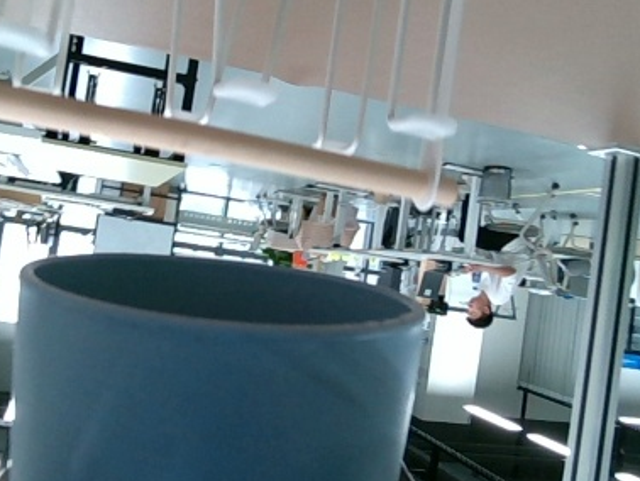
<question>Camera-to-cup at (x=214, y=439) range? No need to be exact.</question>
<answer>About 9 centimetres from the camera.</answer>
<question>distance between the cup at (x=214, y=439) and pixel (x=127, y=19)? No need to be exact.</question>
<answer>Around 58 centimetres, point to point.</answer>
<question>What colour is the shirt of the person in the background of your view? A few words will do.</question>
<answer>White</answer>
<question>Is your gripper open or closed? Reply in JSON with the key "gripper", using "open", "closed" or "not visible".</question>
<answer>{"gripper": "not visible"}</answer>
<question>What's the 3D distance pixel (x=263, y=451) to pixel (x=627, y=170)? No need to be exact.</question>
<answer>It comes to 91 centimetres.</answer>
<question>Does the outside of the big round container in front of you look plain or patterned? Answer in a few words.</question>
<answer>Plain, with no pattern</answer>
